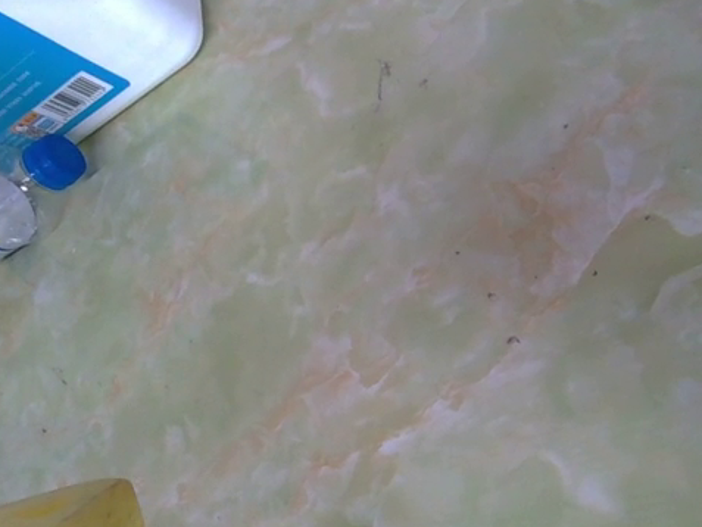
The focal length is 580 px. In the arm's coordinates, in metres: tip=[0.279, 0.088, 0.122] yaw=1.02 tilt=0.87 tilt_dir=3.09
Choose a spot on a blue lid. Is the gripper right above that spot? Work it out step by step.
Blue lid: at (55, 162)
Where the gripper would land: (591, 473)
Error right in the image ≈ -0.282 m
Error up in the image ≈ 0.176 m
Image right, in the arm's axes = (cos(yaw), sin(yaw)) = (cos(1.02), sin(1.02)) = (0.523, 0.852)
Image up, in the arm's axes = (-sin(yaw), cos(yaw)) = (-0.852, 0.523)
Move = error right × image right + error up × image up = -0.282 × (0.523, 0.852) + 0.176 × (-0.852, 0.523) = (-0.297, -0.148) m
Goal = tip + move = (0.279, 0.088) + (-0.297, -0.148) = (-0.018, -0.060) m
Length of the move = √((-0.297)² + (-0.148)²) = 0.332 m
Lined up (within 0.02 m)? 0.332 ≥ 0.02, so no
